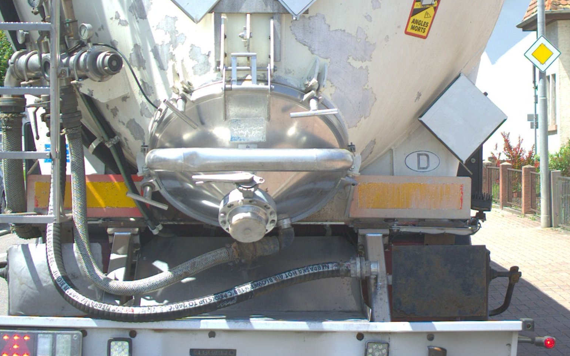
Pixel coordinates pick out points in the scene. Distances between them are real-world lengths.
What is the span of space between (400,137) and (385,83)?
0.43 meters

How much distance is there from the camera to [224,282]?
569 centimetres

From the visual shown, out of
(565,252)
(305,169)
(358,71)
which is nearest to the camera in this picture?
(305,169)

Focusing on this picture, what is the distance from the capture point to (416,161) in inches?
235

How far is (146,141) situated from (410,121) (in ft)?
3.88

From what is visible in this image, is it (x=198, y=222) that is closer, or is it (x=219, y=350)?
(x=219, y=350)

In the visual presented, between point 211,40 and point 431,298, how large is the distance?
144 cm

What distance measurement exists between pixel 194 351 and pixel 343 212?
42.0 inches

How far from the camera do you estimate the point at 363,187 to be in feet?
18.6

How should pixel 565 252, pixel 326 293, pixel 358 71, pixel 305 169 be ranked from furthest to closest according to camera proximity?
pixel 565 252 > pixel 326 293 > pixel 358 71 > pixel 305 169

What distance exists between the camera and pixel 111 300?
5.34 metres

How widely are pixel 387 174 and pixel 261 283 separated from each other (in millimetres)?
785

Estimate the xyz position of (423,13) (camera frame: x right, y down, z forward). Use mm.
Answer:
(588, -696, 5390)

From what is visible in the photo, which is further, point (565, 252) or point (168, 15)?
point (565, 252)

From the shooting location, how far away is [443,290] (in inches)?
211

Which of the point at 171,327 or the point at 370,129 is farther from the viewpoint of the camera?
the point at 370,129

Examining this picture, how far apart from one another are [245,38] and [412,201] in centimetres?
116

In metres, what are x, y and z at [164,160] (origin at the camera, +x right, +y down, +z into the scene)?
(-0.52, -0.07, 5.55)

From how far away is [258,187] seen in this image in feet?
16.7

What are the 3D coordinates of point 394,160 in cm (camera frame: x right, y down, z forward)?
(51, -8, 589)

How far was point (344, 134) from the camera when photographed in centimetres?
550

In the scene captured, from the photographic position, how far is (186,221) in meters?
5.80

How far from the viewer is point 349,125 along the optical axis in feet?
17.4
